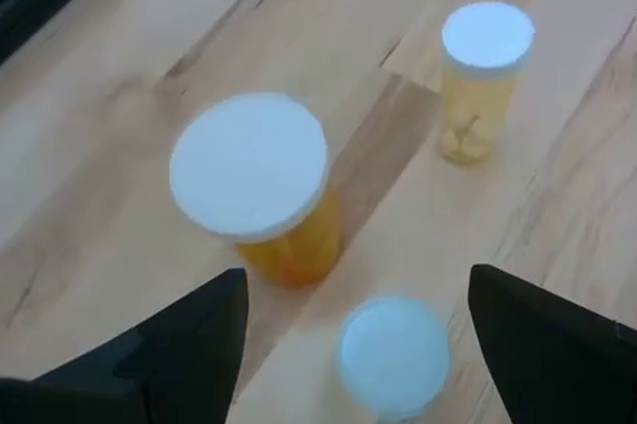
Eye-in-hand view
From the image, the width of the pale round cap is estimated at 2.5 centimeters.
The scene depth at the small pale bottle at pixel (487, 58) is 13.6 centimeters.
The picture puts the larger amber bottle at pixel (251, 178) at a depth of 12.8 centimeters.
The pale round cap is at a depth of 10.7 centimeters.
